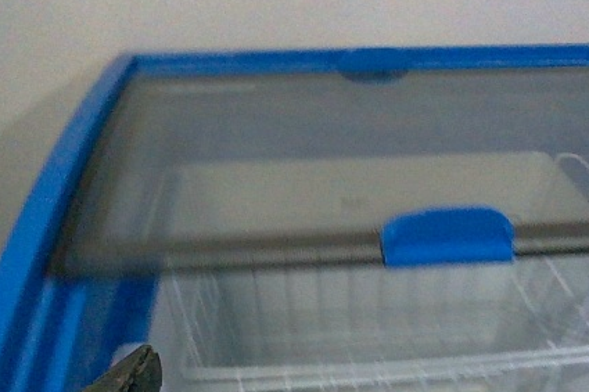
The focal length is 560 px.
Work out how far the gripper fingertips are from the fridge at <27, 288>. From the fingertips, the distance to the fridge at <27, 288> comes to 26.6 cm.
